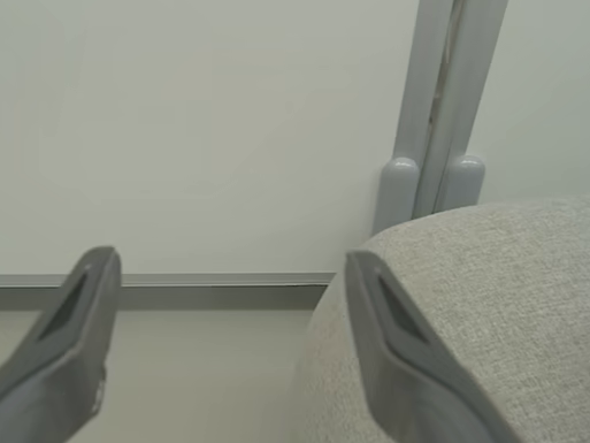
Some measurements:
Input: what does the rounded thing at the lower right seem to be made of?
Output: it looks like it's covered in woven fabric.
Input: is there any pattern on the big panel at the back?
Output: no, plain and smooth
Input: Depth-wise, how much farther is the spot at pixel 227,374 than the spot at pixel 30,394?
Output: Roughly 57.6 centimetres.
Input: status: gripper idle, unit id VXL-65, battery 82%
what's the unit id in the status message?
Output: VXL-65
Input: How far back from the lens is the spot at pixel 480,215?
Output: Roughly 34.7 centimetres.
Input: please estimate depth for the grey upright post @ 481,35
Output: Roughly 55.3 centimetres.
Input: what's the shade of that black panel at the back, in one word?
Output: white
